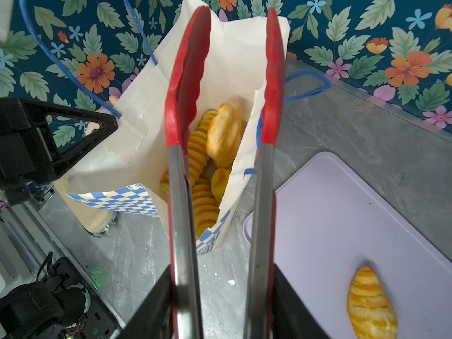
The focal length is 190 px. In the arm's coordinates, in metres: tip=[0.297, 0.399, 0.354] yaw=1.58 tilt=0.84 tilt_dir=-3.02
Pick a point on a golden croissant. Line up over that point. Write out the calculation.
Golden croissant: at (373, 318)
Spot straight below the gripper: (238, 249)
Error right in the image ≈ 0.215 m
Error up in the image ≈ -0.097 m
Image right, in the arm's axes = (cos(yaw), sin(yaw)) = (cos(1.58), sin(1.58)) = (-0.009, 1.000)
Image up, in the arm's axes = (-sin(yaw), cos(yaw)) = (-1.000, -0.009)
Move = error right × image right + error up × image up = 0.215 × (-0.009, 1.000) + (-0.097) × (-1.000, -0.009) = (0.095, 0.216) m
Goal = tip + move = (0.297, 0.399) + (0.095, 0.216) = (0.392, 0.615) m
Length of the move = √(0.095² + 0.216²) = 0.236 m
Already lined up (within 0.02 m)? 0.236 ≥ 0.02, so no
